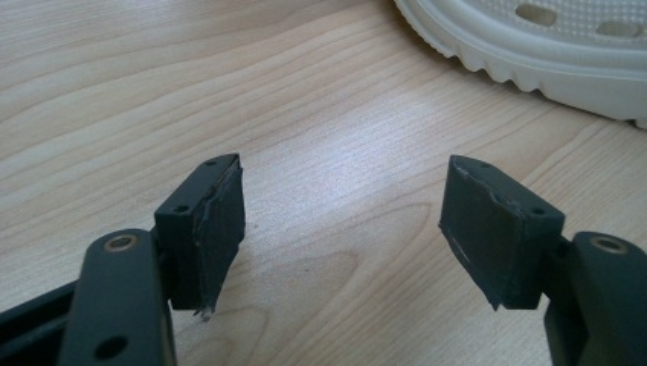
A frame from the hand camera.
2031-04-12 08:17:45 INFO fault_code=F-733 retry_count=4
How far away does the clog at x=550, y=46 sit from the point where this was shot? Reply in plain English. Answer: Depth: 16.2 cm.
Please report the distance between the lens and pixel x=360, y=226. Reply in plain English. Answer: Depth: 12.9 cm.
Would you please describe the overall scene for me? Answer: A black gripper is open above a light surface with a wood-grain pattern. At the top right, part of a cream-coloured object with a scalloped edge and oval holes, resembling a clog, comes into view. The surface between the jaws is clear.
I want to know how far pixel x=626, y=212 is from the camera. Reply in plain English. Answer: About 15.4 cm.
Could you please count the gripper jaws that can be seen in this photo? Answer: There are two gripper jaws in view.
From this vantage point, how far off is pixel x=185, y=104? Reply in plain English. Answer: It's roughly 14.2 cm from the lens.
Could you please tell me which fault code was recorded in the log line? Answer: The recorded fault code is F-733.
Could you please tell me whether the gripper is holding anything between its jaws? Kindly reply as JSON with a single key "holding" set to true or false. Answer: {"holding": false}
